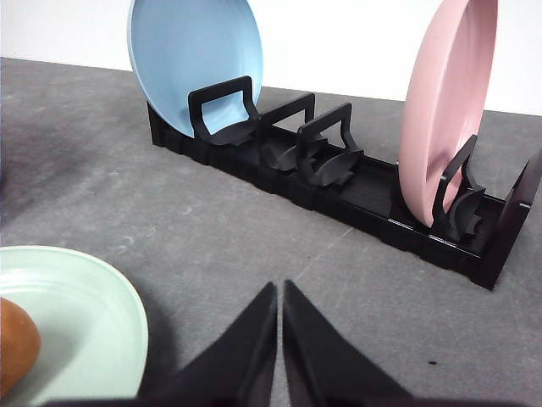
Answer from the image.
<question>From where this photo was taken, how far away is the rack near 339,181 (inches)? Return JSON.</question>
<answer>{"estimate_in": 16.2}</answer>
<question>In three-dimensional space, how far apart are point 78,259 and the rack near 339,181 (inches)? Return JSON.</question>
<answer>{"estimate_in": 10.2}</answer>
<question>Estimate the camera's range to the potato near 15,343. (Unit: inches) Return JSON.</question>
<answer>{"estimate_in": 7.7}</answer>
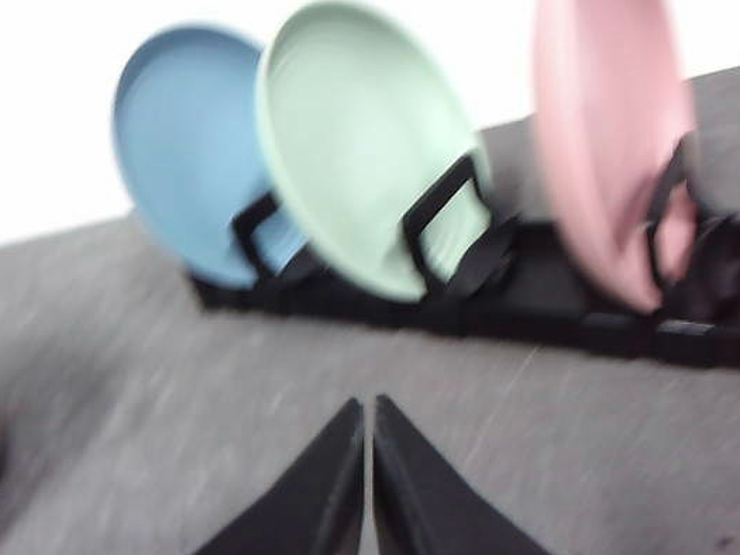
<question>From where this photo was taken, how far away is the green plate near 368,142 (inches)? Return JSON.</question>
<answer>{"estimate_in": 17.1}</answer>
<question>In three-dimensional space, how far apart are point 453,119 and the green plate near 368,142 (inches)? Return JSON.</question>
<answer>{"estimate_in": 3.1}</answer>
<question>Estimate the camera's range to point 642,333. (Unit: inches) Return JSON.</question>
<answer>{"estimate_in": 12.7}</answer>
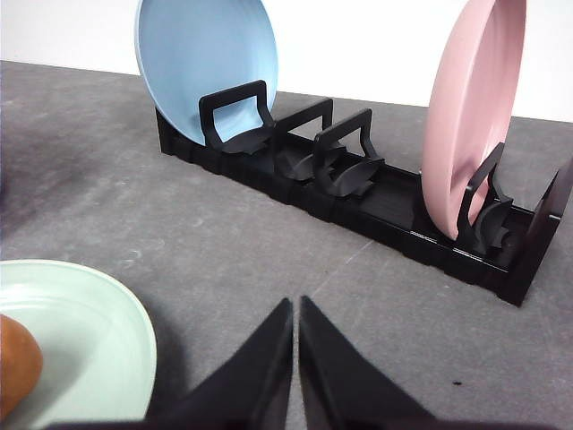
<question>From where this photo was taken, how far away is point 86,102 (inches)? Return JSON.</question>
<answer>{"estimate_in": 24.2}</answer>
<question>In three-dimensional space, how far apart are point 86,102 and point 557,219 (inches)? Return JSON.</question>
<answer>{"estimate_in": 24.5}</answer>
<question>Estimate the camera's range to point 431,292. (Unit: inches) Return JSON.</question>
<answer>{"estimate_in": 12.2}</answer>
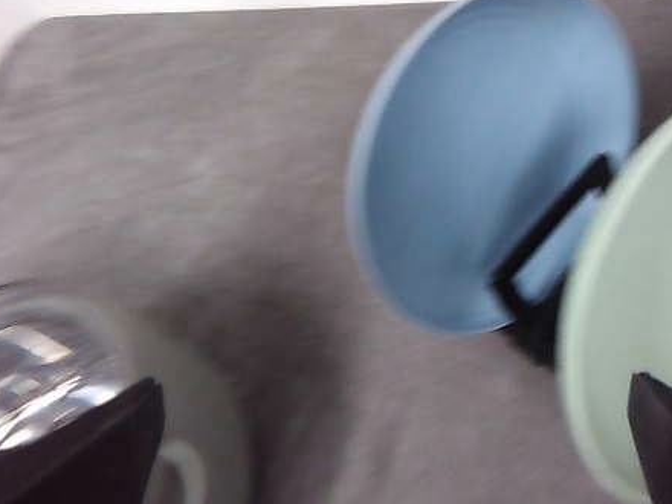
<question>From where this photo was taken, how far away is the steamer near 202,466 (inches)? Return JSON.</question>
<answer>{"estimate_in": 14.0}</answer>
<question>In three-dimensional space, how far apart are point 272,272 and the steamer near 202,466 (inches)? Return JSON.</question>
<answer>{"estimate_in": 8.9}</answer>
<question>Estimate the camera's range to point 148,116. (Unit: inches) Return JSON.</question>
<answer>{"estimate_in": 29.2}</answer>
